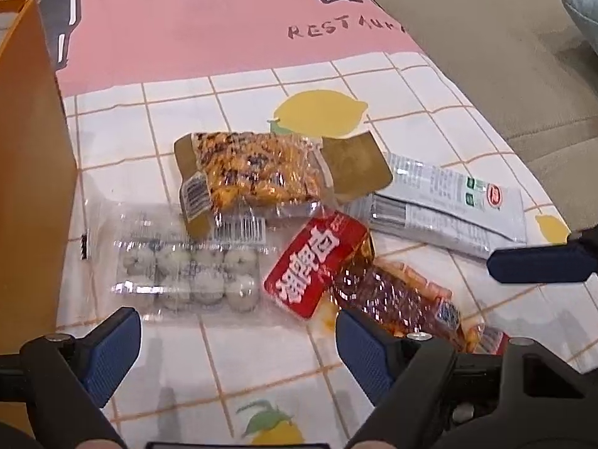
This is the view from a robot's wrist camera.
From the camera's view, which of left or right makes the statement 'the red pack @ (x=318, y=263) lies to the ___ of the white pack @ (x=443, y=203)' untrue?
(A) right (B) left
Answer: A
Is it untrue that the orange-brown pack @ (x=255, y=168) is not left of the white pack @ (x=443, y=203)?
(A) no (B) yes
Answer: B
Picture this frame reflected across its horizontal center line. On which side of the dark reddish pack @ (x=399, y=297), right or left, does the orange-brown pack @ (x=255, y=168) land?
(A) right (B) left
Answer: B
